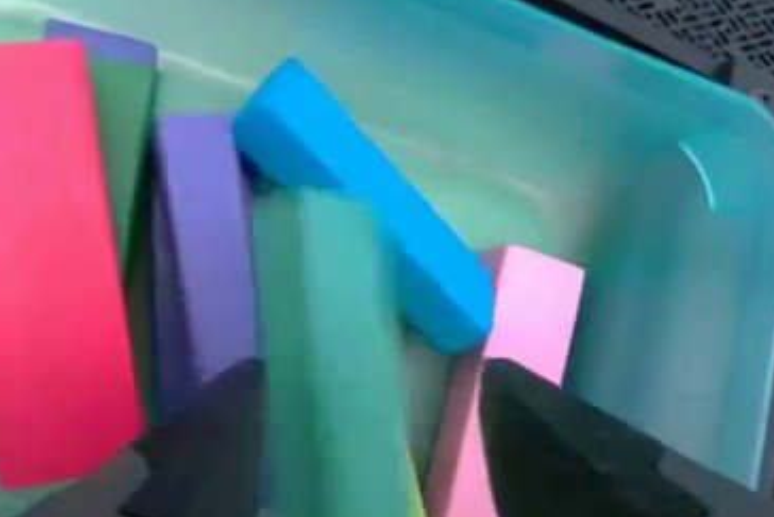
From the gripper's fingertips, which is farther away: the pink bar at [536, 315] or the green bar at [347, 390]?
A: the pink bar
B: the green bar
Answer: A
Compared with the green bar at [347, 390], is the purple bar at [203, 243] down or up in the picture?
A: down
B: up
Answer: B
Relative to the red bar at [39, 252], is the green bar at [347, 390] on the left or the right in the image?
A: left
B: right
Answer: B
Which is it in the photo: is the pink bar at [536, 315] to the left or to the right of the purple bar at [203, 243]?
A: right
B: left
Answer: A
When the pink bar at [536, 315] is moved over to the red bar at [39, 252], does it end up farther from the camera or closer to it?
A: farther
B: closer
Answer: B
